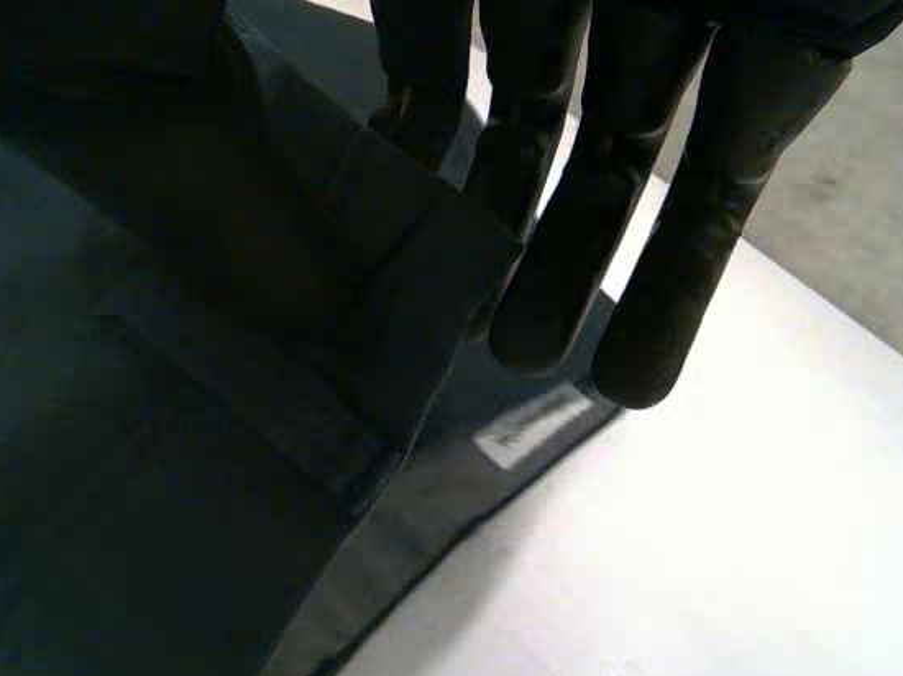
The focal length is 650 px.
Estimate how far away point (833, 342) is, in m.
0.503
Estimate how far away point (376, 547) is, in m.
0.182
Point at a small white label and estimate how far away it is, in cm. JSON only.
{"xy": [527, 427], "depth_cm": 25.1}
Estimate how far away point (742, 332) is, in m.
0.430
